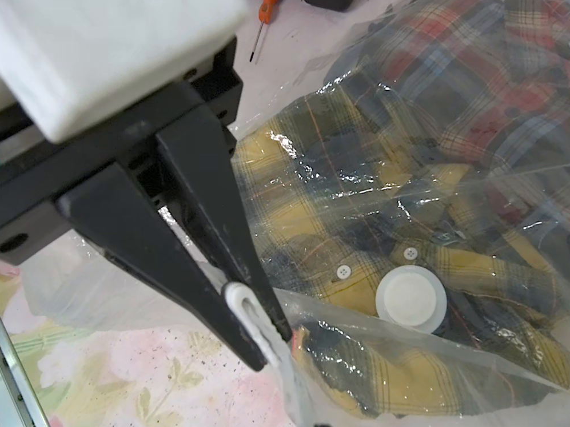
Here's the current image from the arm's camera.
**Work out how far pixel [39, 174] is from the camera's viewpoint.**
10.6 centimeters

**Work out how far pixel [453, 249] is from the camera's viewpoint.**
30.3 centimeters

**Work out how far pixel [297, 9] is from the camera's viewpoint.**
57.5 centimeters

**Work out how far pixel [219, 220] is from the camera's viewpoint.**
12.4 centimeters

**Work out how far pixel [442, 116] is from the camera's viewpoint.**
36.9 centimeters

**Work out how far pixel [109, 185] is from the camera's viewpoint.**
11.3 centimeters

